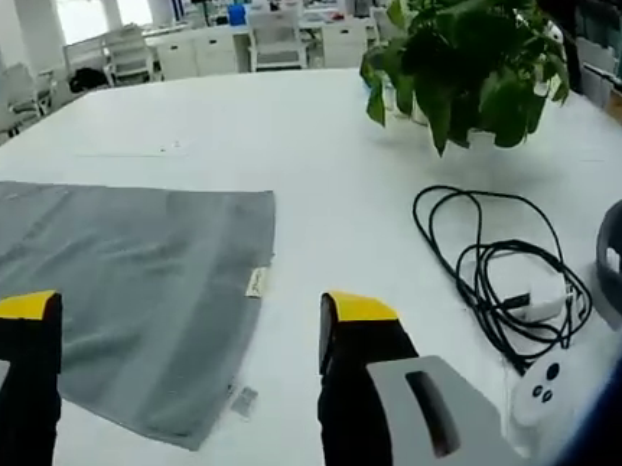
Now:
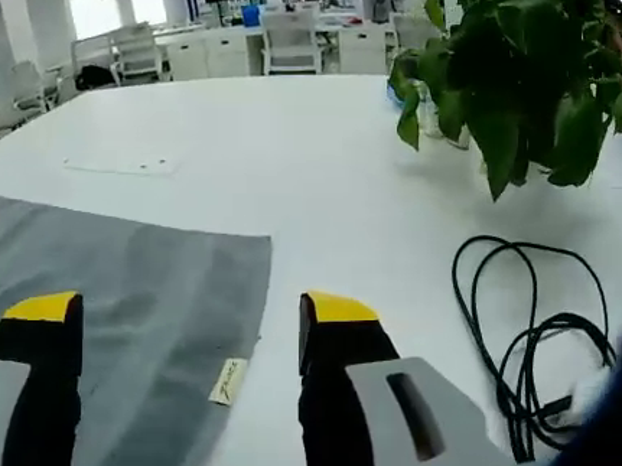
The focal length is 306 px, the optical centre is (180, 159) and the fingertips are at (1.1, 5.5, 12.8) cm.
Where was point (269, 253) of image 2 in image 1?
[273, 202]
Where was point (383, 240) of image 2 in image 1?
[358, 192]
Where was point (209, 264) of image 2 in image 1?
[229, 214]
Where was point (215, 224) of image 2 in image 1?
[229, 186]
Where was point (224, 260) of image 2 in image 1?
[239, 210]
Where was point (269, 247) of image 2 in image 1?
[272, 198]
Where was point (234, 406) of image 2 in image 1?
[264, 297]
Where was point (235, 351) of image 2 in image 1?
[258, 264]
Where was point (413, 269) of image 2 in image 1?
[383, 210]
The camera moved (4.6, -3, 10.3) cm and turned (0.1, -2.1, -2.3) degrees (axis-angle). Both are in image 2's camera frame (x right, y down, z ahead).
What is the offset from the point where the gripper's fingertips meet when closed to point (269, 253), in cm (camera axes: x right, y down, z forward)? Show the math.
Same point in image 1: (273, 202)
Lens distortion: too large to triangulate
Estimated depth ≈ 29.1 cm
Right of the camera ≈ 9.0 cm
Down from the camera ≈ 9.6 cm
From the fingertips = (right, down, depth) - fingertips = (9.0, 9.6, 29.1) - (1.1, 5.5, 12.8) = (7.9, 4.1, 16.3) cm
Between the fingers? no
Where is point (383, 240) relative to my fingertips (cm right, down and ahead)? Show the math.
Same point in image 1: (358, 192)
Lens distortion: too large to triangulate
Estimated depth ≈ 26.2 cm
Right of the camera ≈ 21.4 cm
Down from the camera ≈ 8.5 cm
From the fingertips = (right, down, depth) - fingertips = (21.4, 8.5, 26.2) - (1.1, 5.5, 12.8) = (20.3, 3.0, 13.4) cm
Between the fingers? no
